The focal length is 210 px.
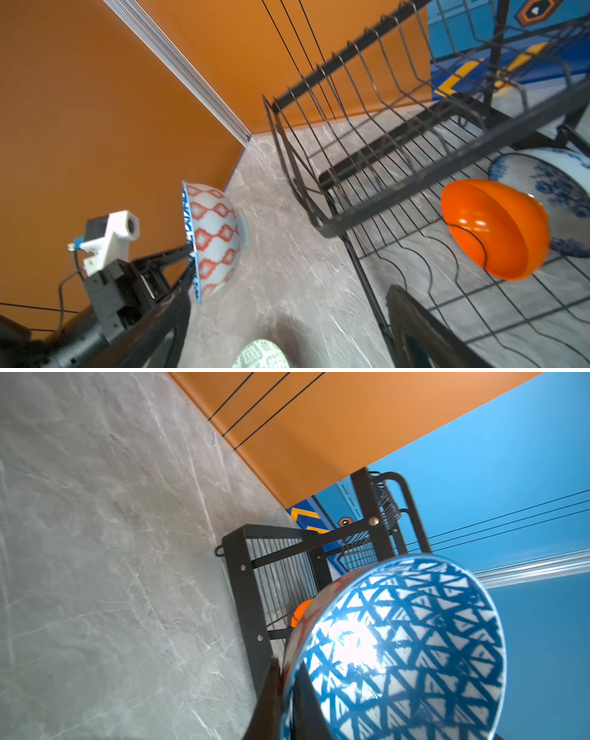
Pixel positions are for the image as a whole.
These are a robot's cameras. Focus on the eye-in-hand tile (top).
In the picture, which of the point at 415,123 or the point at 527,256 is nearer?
the point at 527,256

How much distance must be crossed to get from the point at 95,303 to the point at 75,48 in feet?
1.813

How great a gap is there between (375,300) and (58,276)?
1.976 ft

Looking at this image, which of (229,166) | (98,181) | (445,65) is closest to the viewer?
(445,65)

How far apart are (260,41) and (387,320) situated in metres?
0.582

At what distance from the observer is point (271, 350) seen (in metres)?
0.329

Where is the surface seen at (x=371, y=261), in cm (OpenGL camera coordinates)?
(14.0, -13.2, -34.8)

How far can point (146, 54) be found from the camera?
22.64 inches

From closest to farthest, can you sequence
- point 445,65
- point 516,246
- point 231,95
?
1. point 516,246
2. point 445,65
3. point 231,95

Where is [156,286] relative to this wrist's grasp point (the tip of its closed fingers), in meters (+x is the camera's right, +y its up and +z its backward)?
(-0.142, -0.060, -0.132)

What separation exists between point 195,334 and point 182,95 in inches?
24.23

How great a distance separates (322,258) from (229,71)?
0.543 m

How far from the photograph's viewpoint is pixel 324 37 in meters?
0.445

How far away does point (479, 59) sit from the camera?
385 mm

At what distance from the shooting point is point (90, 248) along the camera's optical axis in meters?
0.236

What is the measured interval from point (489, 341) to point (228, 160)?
2.448 feet

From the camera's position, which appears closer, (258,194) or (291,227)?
(291,227)

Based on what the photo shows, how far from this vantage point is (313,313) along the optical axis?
354 mm

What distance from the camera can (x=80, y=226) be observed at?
44.9 centimetres

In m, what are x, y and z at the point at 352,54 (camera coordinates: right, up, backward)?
(0.082, 0.149, -0.265)

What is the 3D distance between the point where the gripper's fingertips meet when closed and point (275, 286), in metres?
0.359

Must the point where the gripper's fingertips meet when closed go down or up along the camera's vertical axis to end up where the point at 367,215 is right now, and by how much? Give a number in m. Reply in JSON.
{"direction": "up", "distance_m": 0.027}

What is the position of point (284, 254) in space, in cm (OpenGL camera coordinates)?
(-0.8, -15.3, -44.4)

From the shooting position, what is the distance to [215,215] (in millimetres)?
185

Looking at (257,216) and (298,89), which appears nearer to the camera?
(298,89)

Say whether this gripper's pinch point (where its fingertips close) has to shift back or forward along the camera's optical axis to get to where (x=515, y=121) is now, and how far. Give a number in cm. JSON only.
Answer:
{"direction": "forward", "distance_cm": 2.5}

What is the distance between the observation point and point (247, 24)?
18.86 inches
